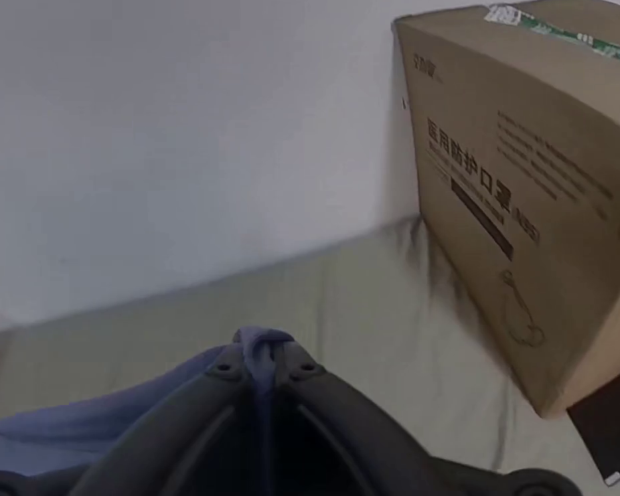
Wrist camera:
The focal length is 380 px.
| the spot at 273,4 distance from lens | 60.7 cm. |
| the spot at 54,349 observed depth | 88.2 cm. |
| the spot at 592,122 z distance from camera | 29.4 cm. |
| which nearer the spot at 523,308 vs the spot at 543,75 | The spot at 543,75. |
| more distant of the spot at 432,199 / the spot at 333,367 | The spot at 432,199. |
